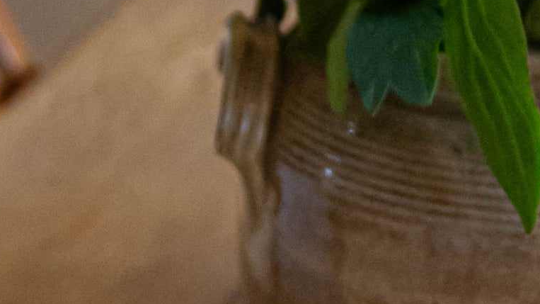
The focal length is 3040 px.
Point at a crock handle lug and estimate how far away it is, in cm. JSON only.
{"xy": [248, 102], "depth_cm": 106.4}
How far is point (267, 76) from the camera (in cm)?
106.0
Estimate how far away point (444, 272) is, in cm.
102.2
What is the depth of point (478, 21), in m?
0.96
